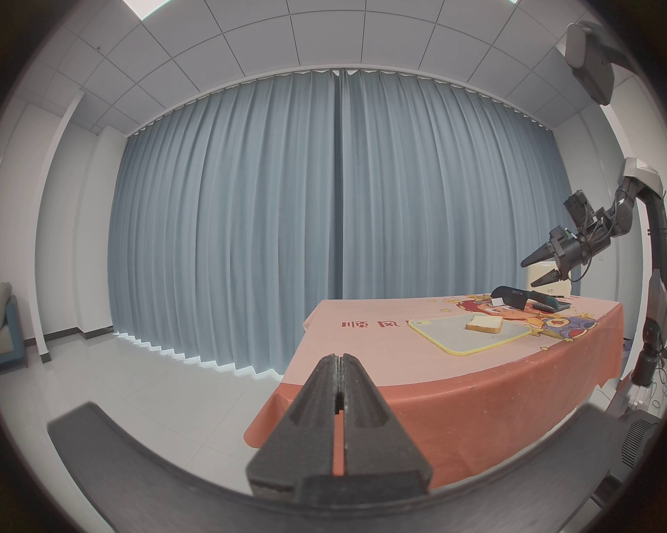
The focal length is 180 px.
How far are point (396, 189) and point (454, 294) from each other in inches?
35.57

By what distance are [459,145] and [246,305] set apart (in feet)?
7.268

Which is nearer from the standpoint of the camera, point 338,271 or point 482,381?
point 482,381

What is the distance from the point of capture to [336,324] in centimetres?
43.8

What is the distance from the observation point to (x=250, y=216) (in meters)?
1.255

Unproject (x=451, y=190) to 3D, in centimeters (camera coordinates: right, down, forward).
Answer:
(92.7, -59.6, 120.6)

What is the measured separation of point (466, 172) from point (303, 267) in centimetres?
151.0

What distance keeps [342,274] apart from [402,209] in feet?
2.072

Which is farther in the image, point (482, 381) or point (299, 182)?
point (299, 182)

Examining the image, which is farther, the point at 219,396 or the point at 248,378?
the point at 248,378

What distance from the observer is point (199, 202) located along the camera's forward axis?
1.283 metres

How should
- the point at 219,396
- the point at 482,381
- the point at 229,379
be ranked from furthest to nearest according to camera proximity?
1. the point at 229,379
2. the point at 219,396
3. the point at 482,381

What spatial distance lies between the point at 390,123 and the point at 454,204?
0.837 m

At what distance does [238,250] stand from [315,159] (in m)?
0.908

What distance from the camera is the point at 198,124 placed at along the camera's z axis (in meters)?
1.276

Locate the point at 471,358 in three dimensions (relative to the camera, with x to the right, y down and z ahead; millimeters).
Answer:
(218, 148, 223)

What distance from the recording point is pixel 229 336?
1.342 m

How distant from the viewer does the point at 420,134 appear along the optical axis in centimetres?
121.8

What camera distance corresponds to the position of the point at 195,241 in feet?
4.210

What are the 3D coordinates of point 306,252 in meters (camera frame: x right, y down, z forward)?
(-0.191, -0.095, 1.234)

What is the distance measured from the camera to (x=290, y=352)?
1276 mm

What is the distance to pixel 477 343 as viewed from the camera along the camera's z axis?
26.6 cm

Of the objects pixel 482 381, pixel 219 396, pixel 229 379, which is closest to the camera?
pixel 482 381
